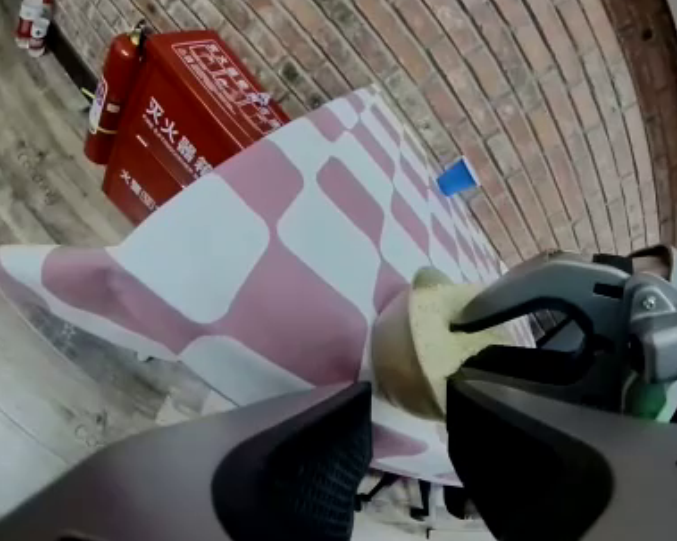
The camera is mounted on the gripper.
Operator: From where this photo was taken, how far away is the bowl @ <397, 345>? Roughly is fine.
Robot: 15 centimeters.
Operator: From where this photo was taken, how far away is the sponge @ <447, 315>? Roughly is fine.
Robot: 19 centimeters.
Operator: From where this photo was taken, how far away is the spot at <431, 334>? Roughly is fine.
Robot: 18 centimeters.
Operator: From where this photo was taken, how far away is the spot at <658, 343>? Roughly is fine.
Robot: 6 centimeters.
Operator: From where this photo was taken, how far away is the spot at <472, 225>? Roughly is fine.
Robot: 63 centimeters.
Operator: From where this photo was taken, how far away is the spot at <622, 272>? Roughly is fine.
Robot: 9 centimeters.
